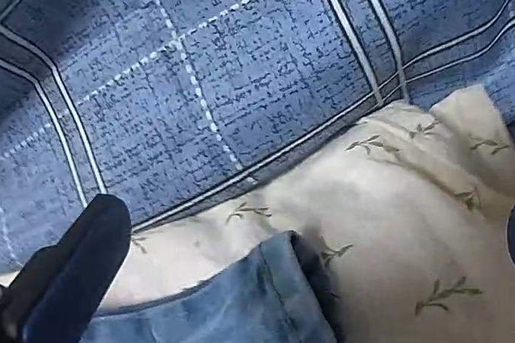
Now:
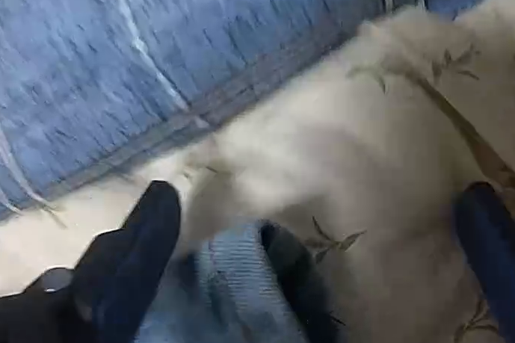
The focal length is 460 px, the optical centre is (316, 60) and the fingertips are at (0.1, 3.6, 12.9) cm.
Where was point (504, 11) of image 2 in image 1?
[463, 102]
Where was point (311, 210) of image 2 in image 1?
[321, 233]
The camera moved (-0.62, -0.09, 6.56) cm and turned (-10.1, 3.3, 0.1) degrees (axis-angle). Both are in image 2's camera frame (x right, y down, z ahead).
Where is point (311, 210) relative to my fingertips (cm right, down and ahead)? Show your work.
Same point in image 1: (321, 233)
Lens distortion: too large to triangulate
Depth ≈ 10.2 cm
Right of the camera ≈ -0.1 cm
Down from the camera ≈ 3.5 cm
From the fingertips = (right, down, depth) - fingertips = (-0.1, 3.5, 10.2) - (0.1, 3.6, 12.9) = (-0.2, -0.1, -2.7) cm
Is that point where the fingertips would close? maybe
